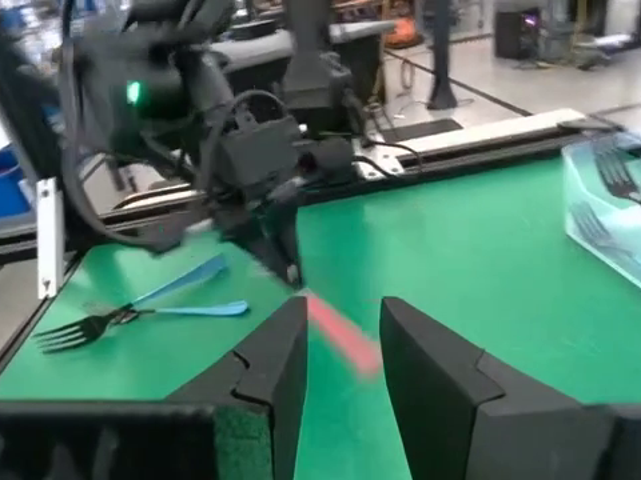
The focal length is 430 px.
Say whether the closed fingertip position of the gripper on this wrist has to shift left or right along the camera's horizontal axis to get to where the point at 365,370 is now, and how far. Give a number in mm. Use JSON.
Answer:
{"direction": "right", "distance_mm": 27}

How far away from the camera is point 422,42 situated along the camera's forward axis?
4.55m

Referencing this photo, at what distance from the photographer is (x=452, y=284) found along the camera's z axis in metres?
0.40

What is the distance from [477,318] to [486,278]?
0.06m

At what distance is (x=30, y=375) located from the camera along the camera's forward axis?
0.38 meters

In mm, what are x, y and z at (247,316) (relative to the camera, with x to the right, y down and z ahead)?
(-69, 72, 403)

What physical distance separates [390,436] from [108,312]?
0.981 feet

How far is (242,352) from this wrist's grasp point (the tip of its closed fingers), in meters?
0.04

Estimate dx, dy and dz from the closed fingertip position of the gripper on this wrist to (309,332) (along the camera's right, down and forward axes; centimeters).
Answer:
(-1.6, 6.0, 26.1)

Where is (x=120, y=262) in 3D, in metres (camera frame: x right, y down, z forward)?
(-0.251, 0.028, 0.532)

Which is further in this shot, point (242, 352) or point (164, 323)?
point (164, 323)

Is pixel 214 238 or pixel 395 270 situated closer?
pixel 395 270

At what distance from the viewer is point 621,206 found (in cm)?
41.5

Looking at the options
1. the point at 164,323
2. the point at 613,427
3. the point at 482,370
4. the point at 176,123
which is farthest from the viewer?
the point at 164,323

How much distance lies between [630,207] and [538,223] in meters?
0.08

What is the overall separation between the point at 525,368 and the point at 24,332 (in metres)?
0.47

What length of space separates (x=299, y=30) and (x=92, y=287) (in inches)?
14.92

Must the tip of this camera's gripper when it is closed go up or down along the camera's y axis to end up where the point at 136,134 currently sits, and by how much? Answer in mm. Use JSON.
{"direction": "up", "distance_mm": 91}

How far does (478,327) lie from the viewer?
349mm

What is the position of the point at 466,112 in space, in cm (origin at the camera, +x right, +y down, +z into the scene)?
(113.6, -99.6, 342.8)

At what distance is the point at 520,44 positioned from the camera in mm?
4482

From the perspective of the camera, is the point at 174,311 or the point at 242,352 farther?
the point at 174,311

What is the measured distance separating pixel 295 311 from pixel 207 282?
0.39m

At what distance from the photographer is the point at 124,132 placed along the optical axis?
280 mm

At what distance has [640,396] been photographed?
0.28 m

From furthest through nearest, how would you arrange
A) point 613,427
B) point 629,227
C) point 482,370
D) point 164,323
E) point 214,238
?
point 214,238, point 164,323, point 629,227, point 482,370, point 613,427

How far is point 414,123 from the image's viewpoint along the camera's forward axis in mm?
3360
